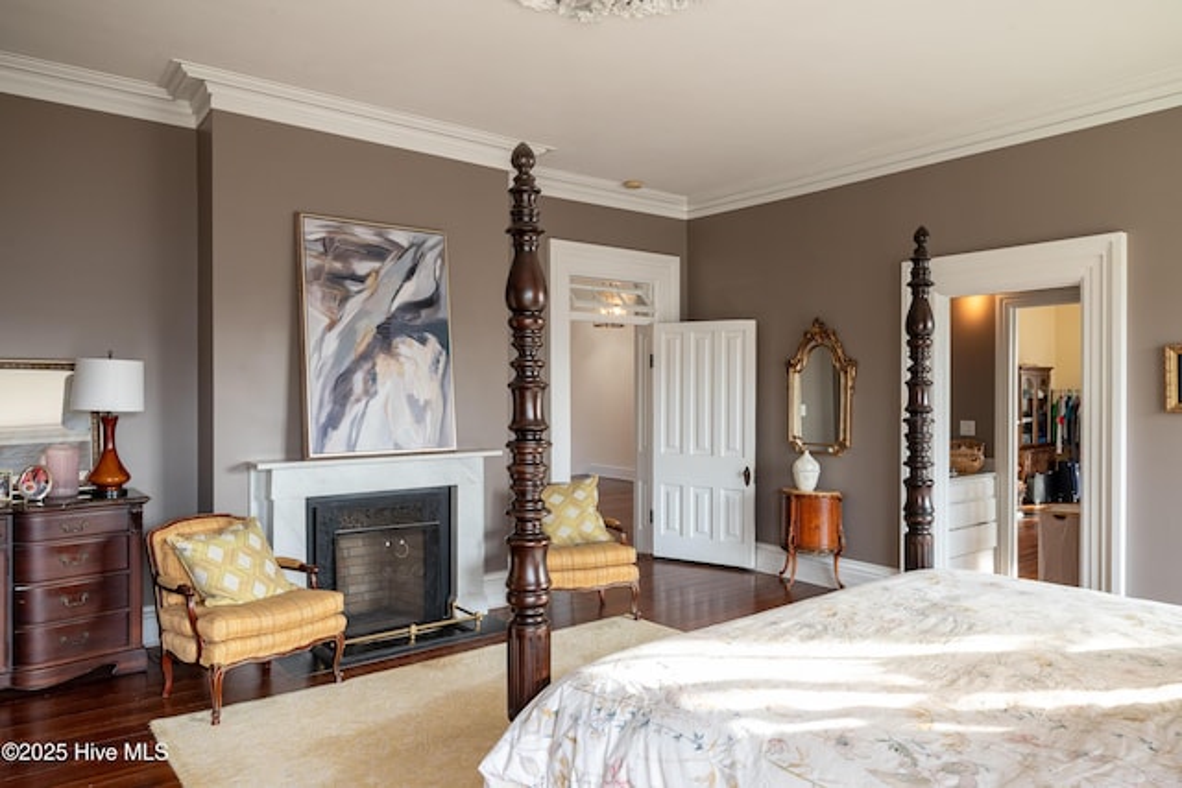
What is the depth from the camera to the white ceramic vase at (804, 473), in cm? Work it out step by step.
Edges: (805, 449), (805, 492)
Real span across the view ≈ 31.1 cm
Span in pixels = 492 − 449 = 43 px
Focal length ≈ 800 px
Depth = focal length × real span ÷ span in pixels = 800 × 31.1 ÷ 43 = 578.6 cm
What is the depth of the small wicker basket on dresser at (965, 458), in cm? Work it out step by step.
Edges: (967, 437), (967, 475)
Real span across the view ≈ 28.2 cm
Span in pixels = 475 − 437 = 38 px
Depth = focal length × real span ÷ span in pixels = 800 × 28.2 ÷ 38 = 593.7 cm
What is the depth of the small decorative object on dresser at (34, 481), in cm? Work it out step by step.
Edges: (34, 465), (34, 501)
Real span across the view ≈ 17.1 cm
Span in pixels = 501 − 465 = 36 px
Depth = focal length × real span ÷ span in pixels = 800 × 17.1 ÷ 36 = 380.0 cm
